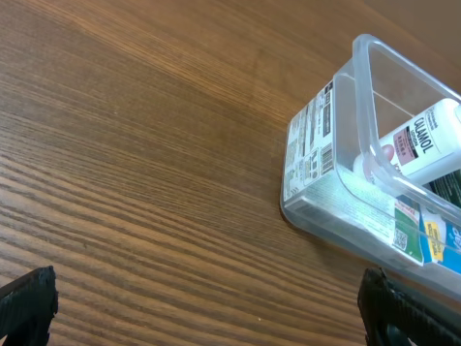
lateral correction for the container at x=371, y=218 ... Right
the small white bottle at x=434, y=143 from gripper fingertips ... 22.4 cm
forward gap from the jaw tips along the gripper's pointing direction to the container at x=371, y=218 ... 12.5 cm
